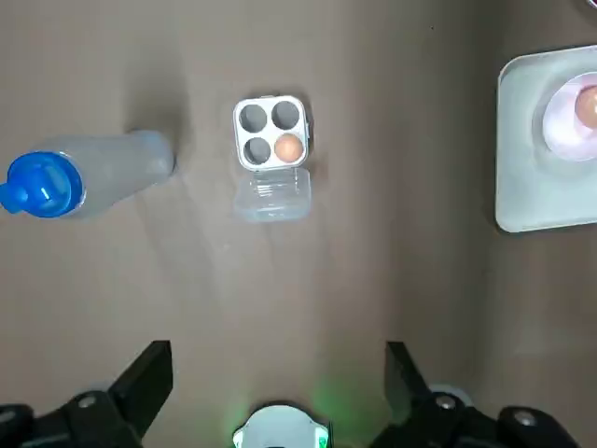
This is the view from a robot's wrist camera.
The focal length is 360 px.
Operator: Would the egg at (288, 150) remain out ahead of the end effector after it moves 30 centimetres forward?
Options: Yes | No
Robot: Yes
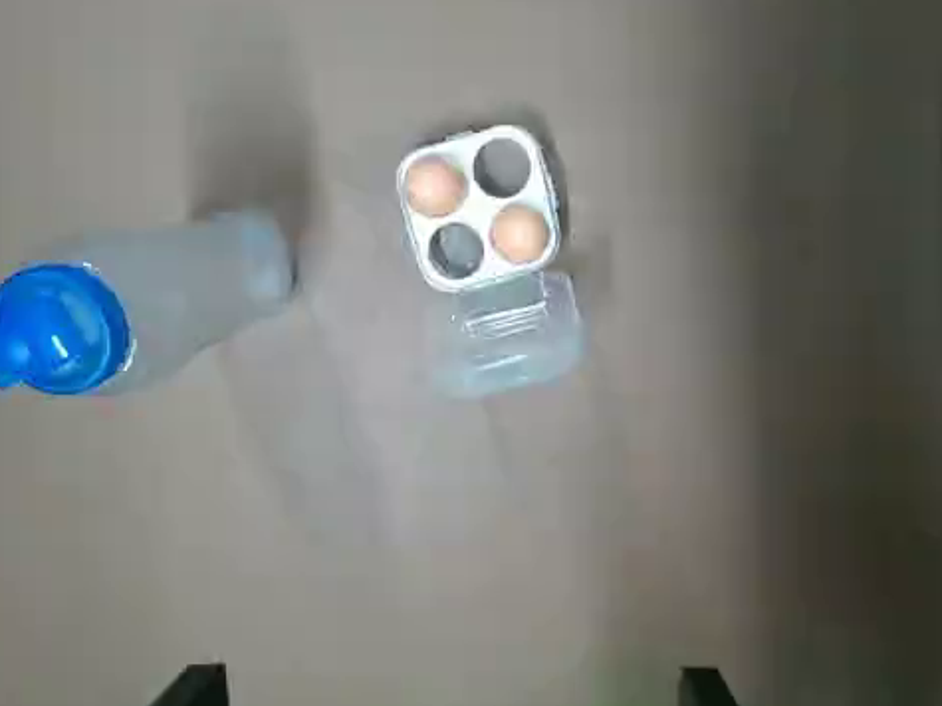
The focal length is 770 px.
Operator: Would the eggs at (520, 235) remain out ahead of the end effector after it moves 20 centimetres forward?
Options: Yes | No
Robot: Yes
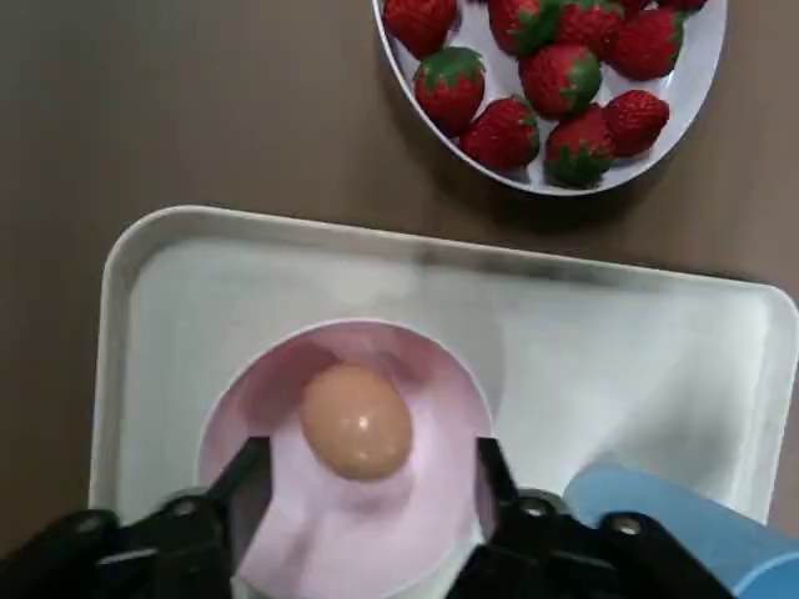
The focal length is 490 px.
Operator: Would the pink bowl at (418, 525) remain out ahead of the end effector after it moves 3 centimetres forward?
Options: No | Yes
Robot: Yes
